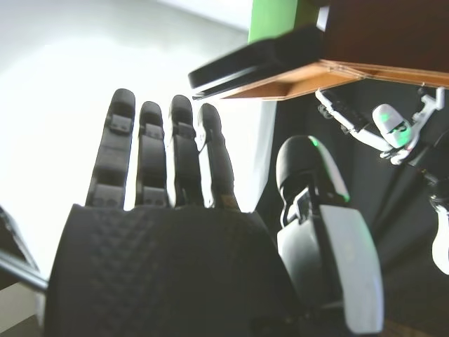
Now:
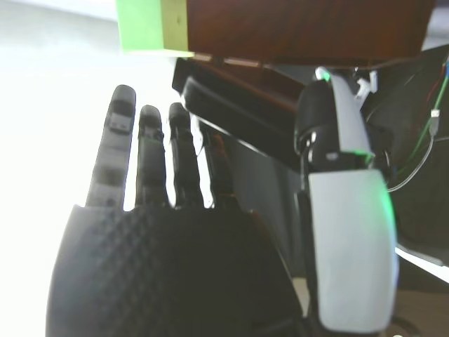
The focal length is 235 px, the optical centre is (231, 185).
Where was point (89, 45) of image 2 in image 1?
[202, 47]
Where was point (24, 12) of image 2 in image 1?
[161, 14]
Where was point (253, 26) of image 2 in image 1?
[400, 50]
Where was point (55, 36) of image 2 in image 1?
[178, 36]
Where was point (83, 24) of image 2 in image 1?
[201, 28]
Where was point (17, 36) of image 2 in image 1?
[152, 33]
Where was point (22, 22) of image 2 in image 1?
[157, 21]
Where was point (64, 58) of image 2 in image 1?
[180, 55]
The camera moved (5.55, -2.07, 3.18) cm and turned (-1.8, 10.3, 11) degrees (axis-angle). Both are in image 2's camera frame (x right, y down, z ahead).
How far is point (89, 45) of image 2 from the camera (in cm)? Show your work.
Same point in image 1: (202, 47)
Lens distortion: too large to triangulate
Depth by eye ≈ 38.7 cm
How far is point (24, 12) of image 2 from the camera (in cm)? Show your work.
Same point in image 1: (161, 14)
Lens distortion: too large to triangulate
Depth by eye ≈ 31.5 cm
